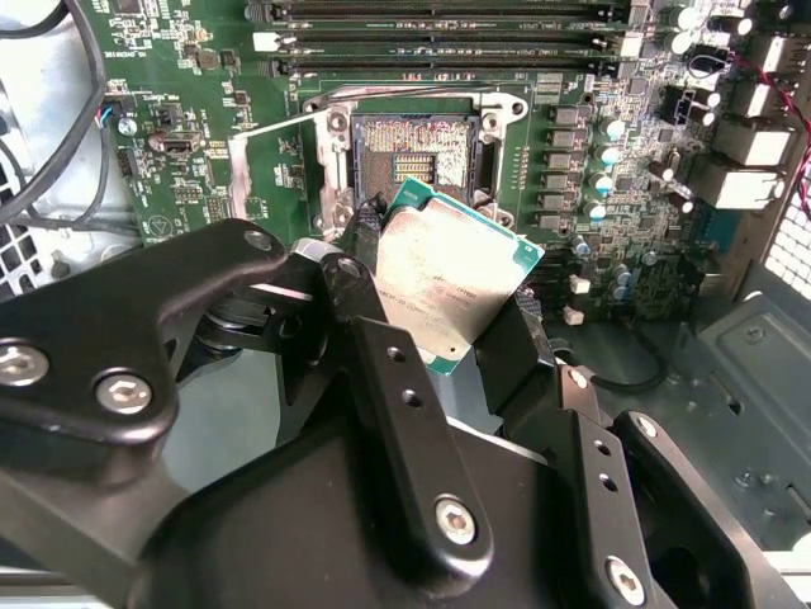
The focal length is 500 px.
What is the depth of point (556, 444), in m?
0.098
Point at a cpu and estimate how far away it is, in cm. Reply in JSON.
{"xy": [451, 287], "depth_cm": 14.3}
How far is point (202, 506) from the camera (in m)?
0.060
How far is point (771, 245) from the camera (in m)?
0.228
